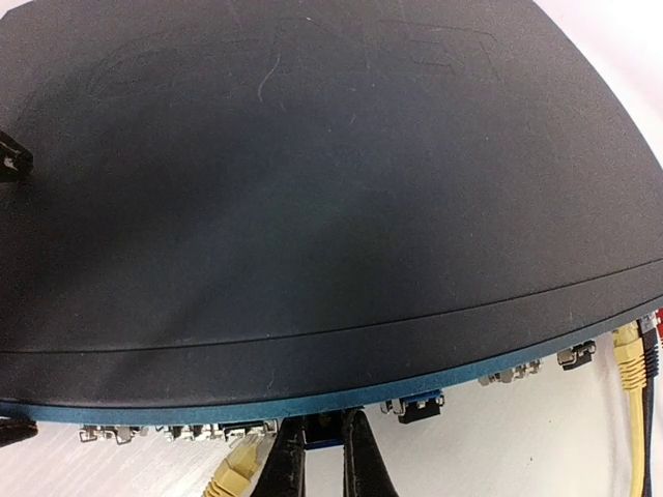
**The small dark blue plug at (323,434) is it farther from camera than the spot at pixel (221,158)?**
No.

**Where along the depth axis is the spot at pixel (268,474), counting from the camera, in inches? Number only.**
2.5

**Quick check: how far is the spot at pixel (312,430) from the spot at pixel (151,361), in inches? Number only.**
1.8

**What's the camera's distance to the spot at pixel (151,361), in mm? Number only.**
82

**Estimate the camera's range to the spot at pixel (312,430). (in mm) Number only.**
88

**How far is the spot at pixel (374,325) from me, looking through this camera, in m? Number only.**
0.093

